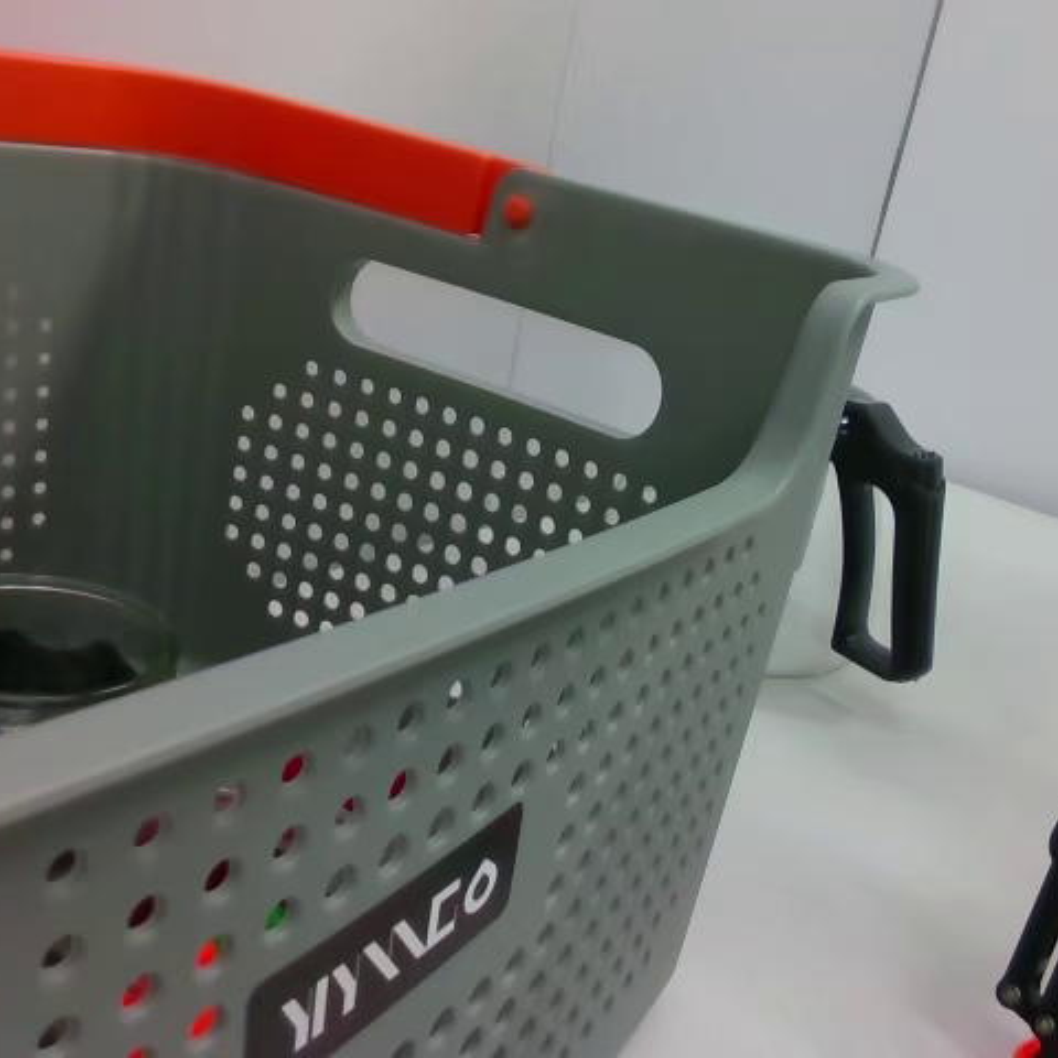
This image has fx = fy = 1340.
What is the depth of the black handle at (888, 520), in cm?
52.0
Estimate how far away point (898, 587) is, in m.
0.51
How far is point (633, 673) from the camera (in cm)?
23.8
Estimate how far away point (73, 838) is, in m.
0.13
